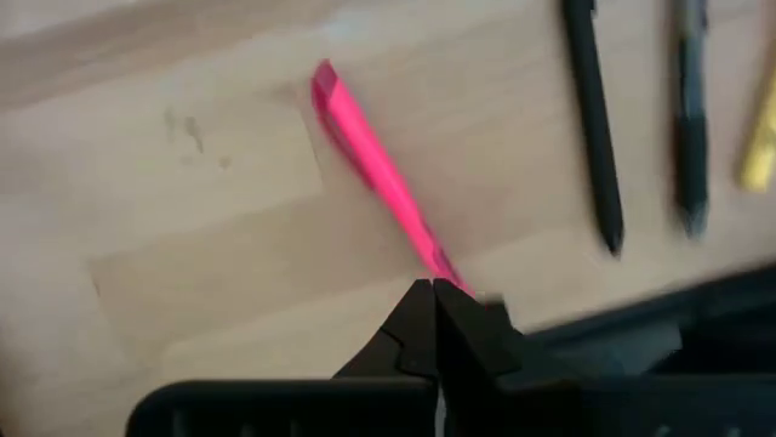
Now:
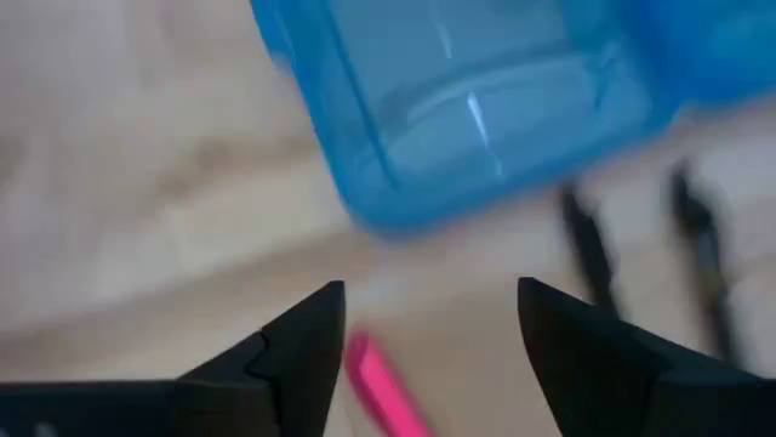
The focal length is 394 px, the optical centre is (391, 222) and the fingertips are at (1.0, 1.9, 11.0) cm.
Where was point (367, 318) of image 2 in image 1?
[331, 57]
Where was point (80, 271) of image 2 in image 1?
out of view
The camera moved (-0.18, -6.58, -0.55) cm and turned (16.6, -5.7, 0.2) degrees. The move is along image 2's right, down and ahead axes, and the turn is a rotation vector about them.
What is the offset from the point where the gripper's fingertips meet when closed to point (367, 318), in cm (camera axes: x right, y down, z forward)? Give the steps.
Same point in image 1: (331, 57)
Lens distortion: small
With the camera's turn undone = (331, 57) rotated by (-16.6, 5.7, -0.2) degrees = (373, 181)
Parallax in y = 181 - 318 = -137 px
Pixels from centre = 181 - 222 = -41 px
Depth = (focal length × move down - pixels from centre × move ahead) / parallax = (394 × (-6.58) - (-41) × (-0.55)) / (-137) = (-2592.52 - 22.55) / (-137) = -2615.07 / (-137) = 19.1 cm
Right of the camera = (x - centre x) × depth / focal length = (367 - 391) × 19.1 / 394 = -1.2 cm
Down from the camera = (y - centre y) × depth / focal length = (318 - 222) × 19.1 / 394 = 4.7 cm
From the fingertips = (right, down, depth) - fingertips = (-1.2, 4.7, 19.1) - (1.0, 1.9, 11.0) = (-2.2, 2.8, 8.1) cm
Between the fingers? no
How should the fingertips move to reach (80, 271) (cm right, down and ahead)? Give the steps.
Same point in image 1: out of view, so can't triangulate
Depth ≈ 20.2 cm
Right of the camera ≈ -16.2 cm
Down from the camera ≈ 2.5 cm
From the fingertips = (right, down, depth) - fingertips = (-16.2, 2.5, 20.2) - (1.0, 1.9, 11.0) = (-17.2, 0.6, 9.2) cm
Between the fingers? no
